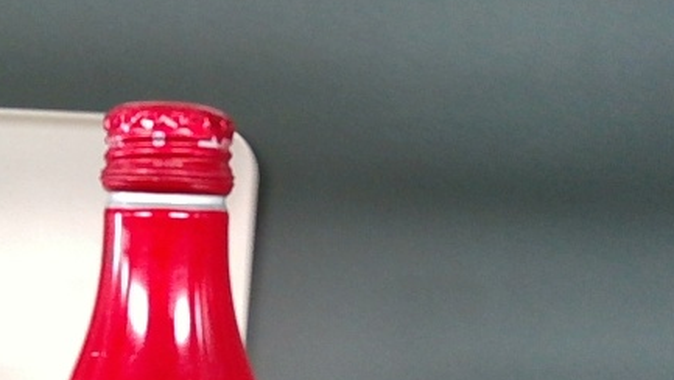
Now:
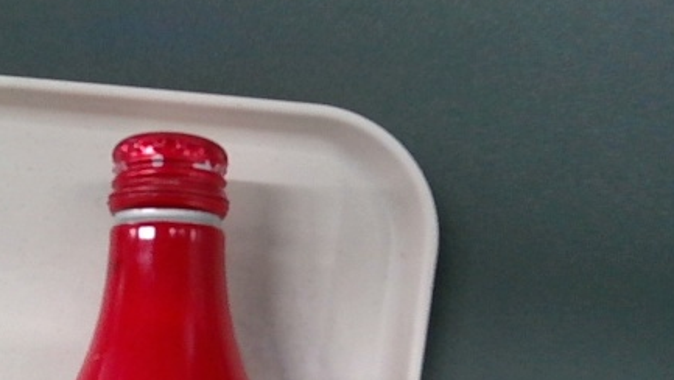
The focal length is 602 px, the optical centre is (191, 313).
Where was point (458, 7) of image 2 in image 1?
[260, 69]
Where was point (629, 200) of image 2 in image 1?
[334, 152]
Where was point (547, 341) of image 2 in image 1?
[302, 215]
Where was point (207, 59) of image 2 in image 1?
[151, 98]
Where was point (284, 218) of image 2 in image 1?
hidden
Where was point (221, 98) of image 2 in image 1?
hidden
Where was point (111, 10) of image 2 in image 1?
[105, 76]
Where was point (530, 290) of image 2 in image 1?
[294, 194]
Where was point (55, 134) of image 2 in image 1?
[84, 136]
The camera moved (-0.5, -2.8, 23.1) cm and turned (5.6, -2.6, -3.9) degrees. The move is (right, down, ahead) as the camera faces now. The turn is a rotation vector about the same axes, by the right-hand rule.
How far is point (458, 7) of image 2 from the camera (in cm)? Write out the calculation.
In image 1: (260, 69)
Lens distortion: small
With the camera's turn undone = (260, 69) rotated by (-5.6, 2.6, 3.9) degrees = (299, 140)
Parallax in x = 299 - 458 = -159 px
Pixels from centre = 299 - 191 = 108 px
Depth = (focal length · move right - pixels from centre · move ahead) / parallax = (602 · (-0.5) - 108 · 23.1) / (-159) = (-301 - 2494.8) / (-159) = -2795.8 / (-159) = 17.6 cm
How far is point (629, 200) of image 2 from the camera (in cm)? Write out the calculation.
In image 1: (334, 152)
Lens distortion: too large to triangulate
Estimated depth ≈ 16.5 cm
